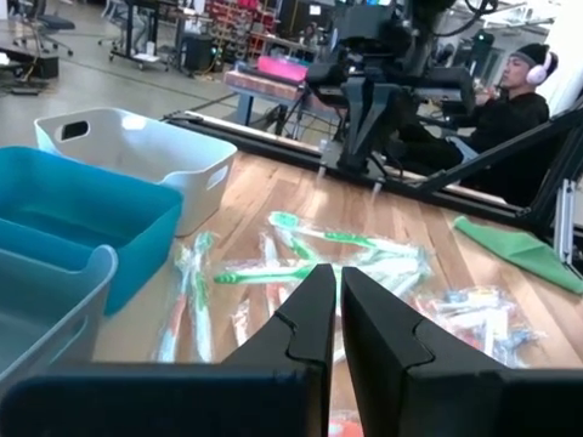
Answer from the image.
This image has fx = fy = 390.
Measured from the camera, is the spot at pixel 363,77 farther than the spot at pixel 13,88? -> Nope
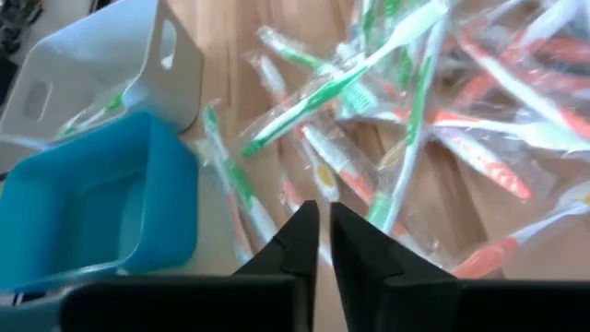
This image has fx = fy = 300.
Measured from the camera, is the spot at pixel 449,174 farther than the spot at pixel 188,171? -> Nope
